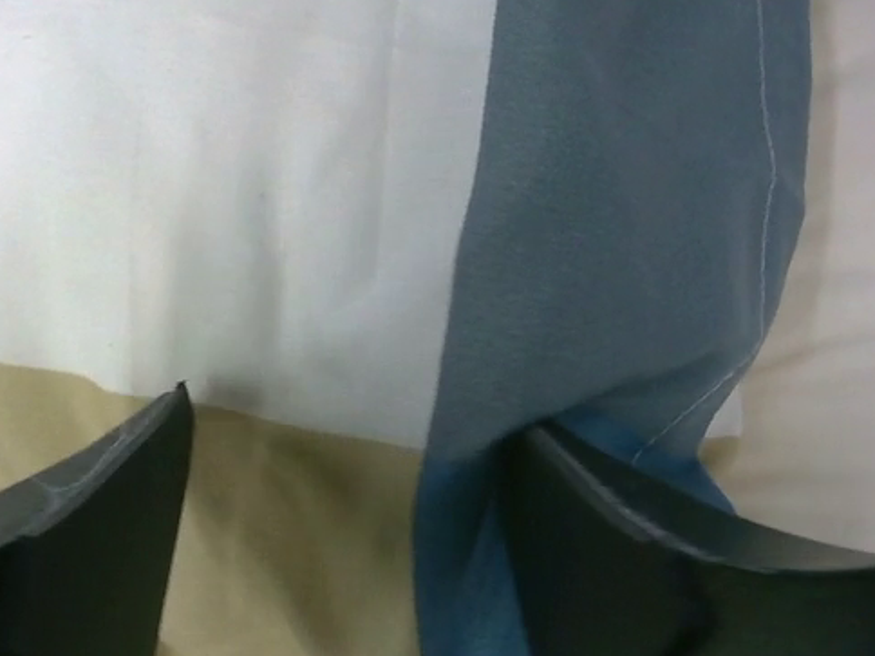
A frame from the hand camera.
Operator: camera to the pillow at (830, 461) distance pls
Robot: 20.8 cm
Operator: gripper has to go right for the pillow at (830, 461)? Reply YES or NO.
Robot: YES
